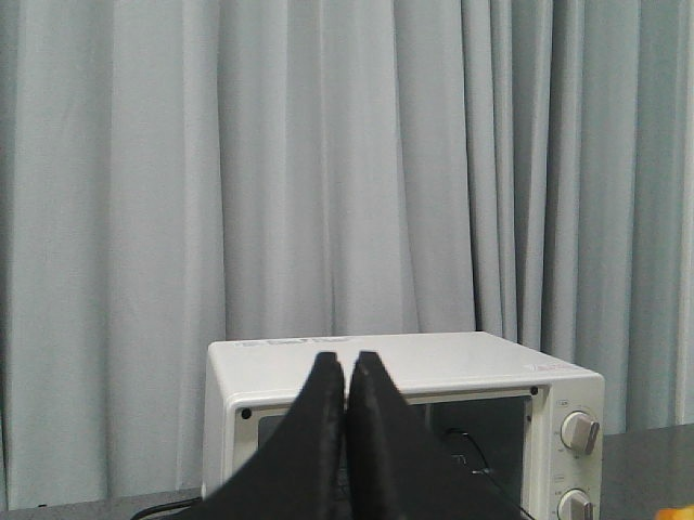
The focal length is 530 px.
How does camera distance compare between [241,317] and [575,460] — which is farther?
[241,317]

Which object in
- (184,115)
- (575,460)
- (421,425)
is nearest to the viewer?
(421,425)

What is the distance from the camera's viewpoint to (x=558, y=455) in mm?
507

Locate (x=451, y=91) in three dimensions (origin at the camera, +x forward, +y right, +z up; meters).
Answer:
(0.831, 0.162, 0.225)

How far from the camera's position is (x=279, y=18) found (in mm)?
730

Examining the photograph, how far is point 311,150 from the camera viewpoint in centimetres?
77.5

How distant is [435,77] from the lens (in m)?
0.83

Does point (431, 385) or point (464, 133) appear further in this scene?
point (464, 133)

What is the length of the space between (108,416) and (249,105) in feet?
1.48

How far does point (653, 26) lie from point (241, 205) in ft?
2.61

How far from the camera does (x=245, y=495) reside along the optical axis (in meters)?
0.06

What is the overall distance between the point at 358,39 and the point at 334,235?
28.9 centimetres

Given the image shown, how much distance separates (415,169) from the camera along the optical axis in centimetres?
83.6

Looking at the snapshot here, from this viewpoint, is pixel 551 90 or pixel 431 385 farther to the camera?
pixel 551 90

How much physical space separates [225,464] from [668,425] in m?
0.88

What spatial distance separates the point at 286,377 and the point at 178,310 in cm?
28.6

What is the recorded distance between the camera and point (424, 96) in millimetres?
831

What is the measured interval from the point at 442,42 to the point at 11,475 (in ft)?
2.68

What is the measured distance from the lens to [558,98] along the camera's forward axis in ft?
2.96

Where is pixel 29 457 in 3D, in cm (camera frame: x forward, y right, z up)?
(63.2, -37.5, -26.2)

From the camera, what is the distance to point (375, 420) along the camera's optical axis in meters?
0.08

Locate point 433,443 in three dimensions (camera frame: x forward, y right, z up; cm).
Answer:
(7.4, 1.2, -2.9)

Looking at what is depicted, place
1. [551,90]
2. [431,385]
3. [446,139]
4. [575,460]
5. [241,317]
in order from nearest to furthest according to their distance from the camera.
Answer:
[431,385]
[575,460]
[241,317]
[446,139]
[551,90]
